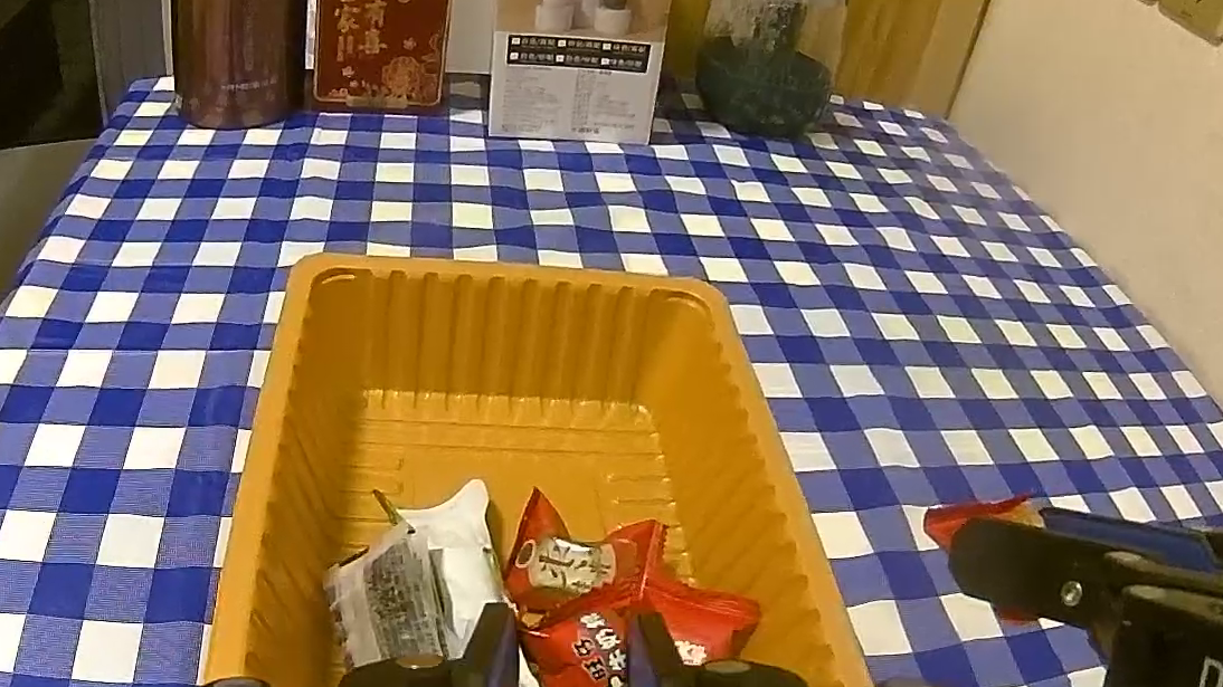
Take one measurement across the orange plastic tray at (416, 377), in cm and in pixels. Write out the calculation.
Real size ≈ 21.5 cm
Edges: (243, 476), (794, 477)
Apparent size = √((794 − 243)² + (477 − 476)²) = 551 px
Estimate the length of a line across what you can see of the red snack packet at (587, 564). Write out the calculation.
Real size ≈ 5.5 cm
Edges: (513, 545), (644, 579)
Apparent size = √((644 − 513)² + (579 − 545)²) = 135 px
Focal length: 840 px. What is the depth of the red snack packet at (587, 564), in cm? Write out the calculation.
Distance from the camera = focal length × real size ÷ apparent size = 840 × 5.5 ÷ 135 = 34.2 cm
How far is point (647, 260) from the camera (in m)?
0.543
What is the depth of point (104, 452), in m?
0.357
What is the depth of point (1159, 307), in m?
0.592
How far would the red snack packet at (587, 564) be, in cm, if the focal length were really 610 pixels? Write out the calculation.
Distance from the camera = focal length × real size ÷ apparent size = 610 × 5.5 ÷ 135 = 24.9 cm
